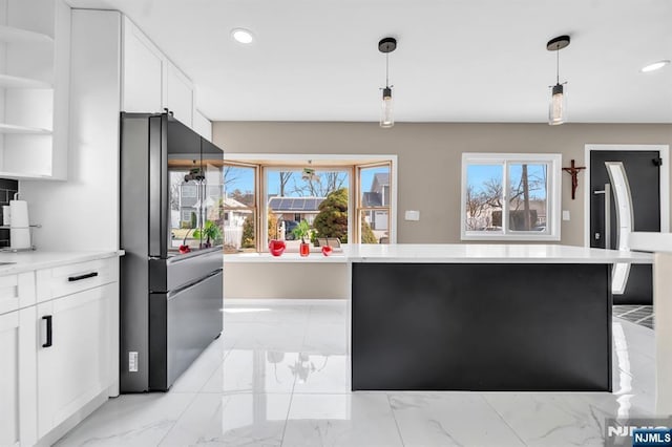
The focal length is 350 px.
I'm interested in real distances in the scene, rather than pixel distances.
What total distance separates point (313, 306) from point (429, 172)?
89.3 inches

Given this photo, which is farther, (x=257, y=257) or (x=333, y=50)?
(x=257, y=257)

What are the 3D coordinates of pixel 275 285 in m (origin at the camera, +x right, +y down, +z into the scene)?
(-0.77, 0.80, 4.46)

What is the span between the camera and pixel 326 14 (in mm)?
2238

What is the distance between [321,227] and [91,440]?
3395 millimetres

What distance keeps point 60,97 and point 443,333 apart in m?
2.78

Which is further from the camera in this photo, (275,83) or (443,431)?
(275,83)

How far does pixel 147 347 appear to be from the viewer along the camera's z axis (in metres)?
2.21

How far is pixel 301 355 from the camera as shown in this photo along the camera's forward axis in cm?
291

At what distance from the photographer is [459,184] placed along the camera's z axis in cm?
446

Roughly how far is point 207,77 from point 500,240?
12.7 feet

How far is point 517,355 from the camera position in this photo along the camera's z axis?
2.24m

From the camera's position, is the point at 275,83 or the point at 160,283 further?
the point at 275,83

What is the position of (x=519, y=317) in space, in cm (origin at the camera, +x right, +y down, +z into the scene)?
(118, 61, 225)

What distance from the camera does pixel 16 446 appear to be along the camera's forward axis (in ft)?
4.88

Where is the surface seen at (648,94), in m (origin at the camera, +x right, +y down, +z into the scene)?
(3.18, -1.31, 3.55)

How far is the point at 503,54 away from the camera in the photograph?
8.88ft

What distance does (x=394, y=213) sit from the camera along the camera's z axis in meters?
4.45

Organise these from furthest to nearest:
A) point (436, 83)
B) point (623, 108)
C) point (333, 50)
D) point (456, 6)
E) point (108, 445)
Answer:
point (623, 108)
point (436, 83)
point (333, 50)
point (456, 6)
point (108, 445)

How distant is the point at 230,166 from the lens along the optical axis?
4.62 m

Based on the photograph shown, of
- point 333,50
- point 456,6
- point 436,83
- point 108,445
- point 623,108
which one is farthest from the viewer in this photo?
point 623,108

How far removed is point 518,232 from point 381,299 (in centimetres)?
309

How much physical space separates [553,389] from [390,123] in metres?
2.06
